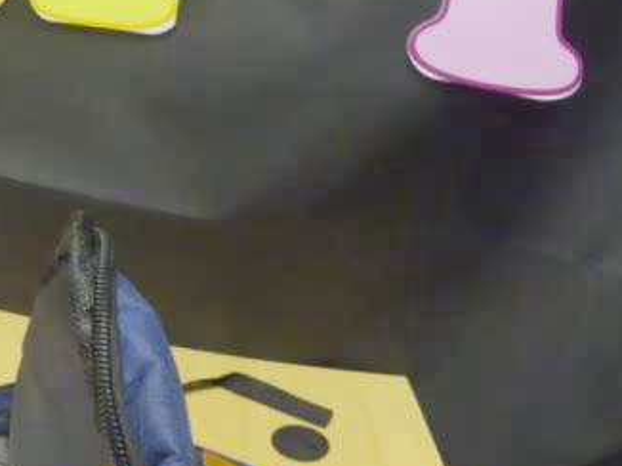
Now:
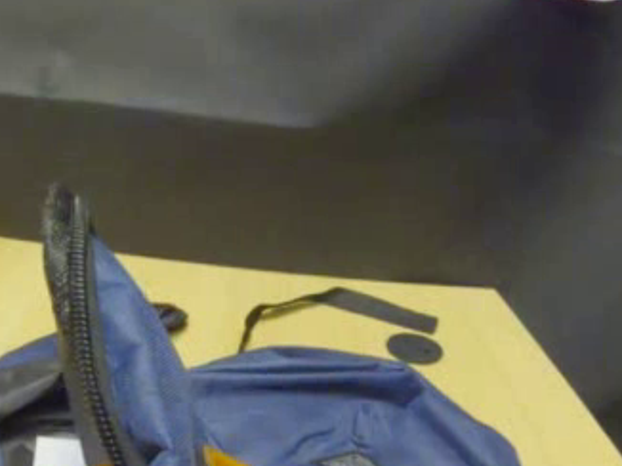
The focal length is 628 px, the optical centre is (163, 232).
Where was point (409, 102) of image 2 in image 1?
[319, 195]
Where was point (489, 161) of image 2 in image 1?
[402, 258]
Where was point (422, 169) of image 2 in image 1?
[329, 262]
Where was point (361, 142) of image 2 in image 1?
[266, 233]
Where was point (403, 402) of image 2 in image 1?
out of view
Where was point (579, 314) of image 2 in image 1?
[489, 411]
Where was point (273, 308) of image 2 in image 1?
hidden
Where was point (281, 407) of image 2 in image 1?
out of view
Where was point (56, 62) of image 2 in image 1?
out of view
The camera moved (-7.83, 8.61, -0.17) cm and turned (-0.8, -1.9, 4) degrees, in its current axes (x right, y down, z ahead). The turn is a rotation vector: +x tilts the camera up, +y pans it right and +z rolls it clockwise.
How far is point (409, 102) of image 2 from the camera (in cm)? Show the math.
Match in image 1: (319, 195)
Lens distortion: too large to triangulate
Estimated depth ≈ 57.1 cm
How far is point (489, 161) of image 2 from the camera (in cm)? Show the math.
Match in image 1: (402, 258)
Lens distortion: too large to triangulate
Estimated depth ≈ 58.0 cm
